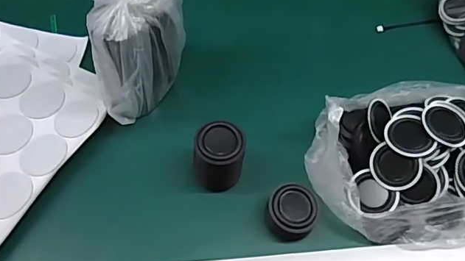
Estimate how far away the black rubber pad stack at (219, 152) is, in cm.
35.4
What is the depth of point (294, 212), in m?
0.33
